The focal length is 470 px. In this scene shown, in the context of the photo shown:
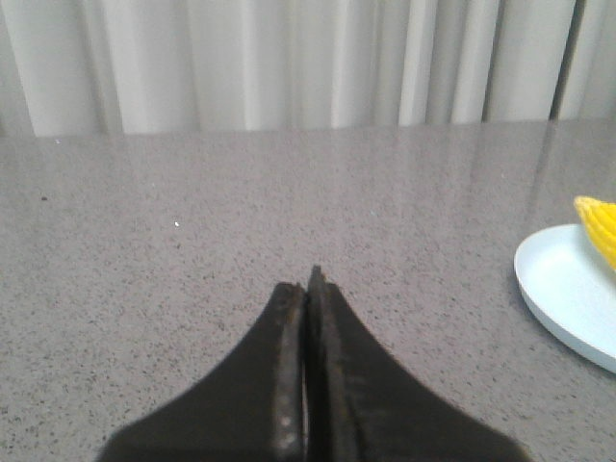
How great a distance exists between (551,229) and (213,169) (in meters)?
0.38

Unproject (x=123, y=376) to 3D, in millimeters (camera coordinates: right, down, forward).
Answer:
(-116, 105, 299)

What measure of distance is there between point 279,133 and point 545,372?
1.647ft

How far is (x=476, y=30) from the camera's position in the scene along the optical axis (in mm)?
689

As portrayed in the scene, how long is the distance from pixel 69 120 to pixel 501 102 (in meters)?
0.66

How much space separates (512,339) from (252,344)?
0.29 meters

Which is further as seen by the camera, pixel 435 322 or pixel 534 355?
pixel 435 322

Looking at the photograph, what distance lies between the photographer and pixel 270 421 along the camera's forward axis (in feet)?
0.20

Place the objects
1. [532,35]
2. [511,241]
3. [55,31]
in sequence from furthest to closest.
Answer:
[532,35] > [55,31] > [511,241]

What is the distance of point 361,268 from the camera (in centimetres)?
40.1

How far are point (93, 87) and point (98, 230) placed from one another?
1.045ft

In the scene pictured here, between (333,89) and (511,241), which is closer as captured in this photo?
(511,241)

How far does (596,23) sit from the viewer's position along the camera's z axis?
69.8cm

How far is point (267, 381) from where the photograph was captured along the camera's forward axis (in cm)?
7.4

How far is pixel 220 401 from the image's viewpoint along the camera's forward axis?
0.07m

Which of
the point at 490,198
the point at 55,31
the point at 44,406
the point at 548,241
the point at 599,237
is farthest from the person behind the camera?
the point at 55,31

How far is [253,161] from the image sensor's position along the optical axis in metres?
0.61

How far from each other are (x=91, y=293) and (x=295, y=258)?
0.544ft

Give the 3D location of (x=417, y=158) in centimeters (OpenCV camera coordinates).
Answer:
(14.2, -6.7, 62.0)

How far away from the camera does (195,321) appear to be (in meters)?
0.34

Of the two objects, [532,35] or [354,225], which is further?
[532,35]

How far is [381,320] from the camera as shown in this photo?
1.129 ft

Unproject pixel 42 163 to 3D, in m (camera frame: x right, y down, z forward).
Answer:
(-0.340, -0.060, 0.609)
